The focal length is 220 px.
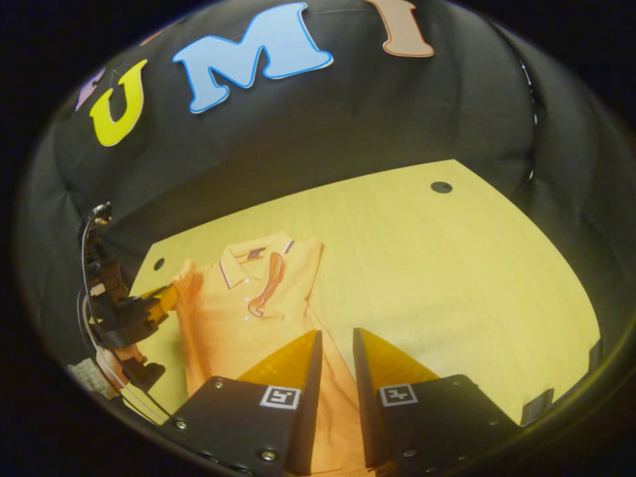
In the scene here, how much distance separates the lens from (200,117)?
389 mm

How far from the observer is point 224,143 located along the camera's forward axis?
46.1cm

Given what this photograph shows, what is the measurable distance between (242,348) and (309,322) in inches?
4.75

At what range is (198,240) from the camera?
0.589m

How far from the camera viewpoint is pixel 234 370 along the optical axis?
0.245 m

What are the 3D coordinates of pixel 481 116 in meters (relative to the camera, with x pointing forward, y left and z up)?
(0.359, -0.443, 0.397)

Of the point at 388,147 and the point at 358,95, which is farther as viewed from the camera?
the point at 388,147

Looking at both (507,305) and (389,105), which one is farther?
(389,105)

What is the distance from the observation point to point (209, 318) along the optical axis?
0.341m

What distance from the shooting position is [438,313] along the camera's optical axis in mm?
238

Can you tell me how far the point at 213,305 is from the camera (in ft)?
1.192

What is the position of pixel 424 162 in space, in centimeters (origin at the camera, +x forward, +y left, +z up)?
(54.5, -31.5, 26.4)

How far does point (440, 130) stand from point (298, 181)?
1.455 feet

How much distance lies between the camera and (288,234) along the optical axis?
0.477m

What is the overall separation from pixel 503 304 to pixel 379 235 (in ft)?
0.866

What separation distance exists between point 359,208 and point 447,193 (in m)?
0.219

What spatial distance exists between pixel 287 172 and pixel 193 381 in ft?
1.931

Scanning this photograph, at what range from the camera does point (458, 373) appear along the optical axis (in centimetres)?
16.1

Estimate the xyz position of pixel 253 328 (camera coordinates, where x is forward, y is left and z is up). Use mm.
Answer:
(300, 106, -162)

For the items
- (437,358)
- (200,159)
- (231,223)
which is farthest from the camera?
(231,223)

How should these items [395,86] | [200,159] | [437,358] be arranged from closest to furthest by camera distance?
[437,358] → [395,86] → [200,159]

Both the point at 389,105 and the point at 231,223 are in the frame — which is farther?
the point at 231,223

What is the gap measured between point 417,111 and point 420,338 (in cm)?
56.7
